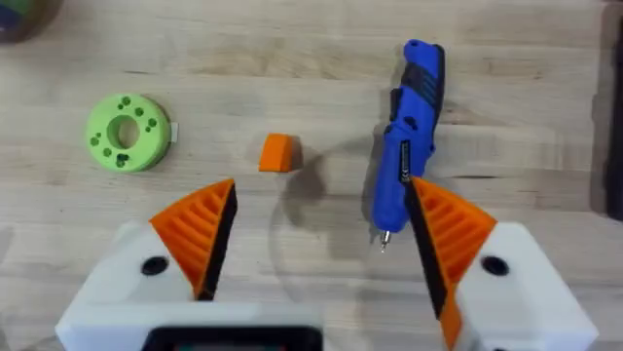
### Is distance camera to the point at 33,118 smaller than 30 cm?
no

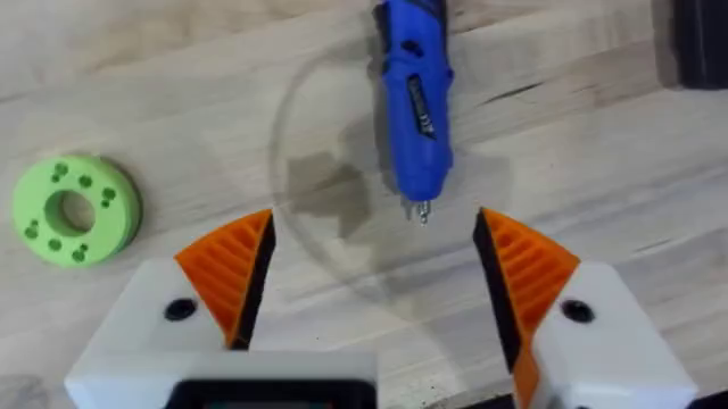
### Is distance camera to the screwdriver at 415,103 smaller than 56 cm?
yes

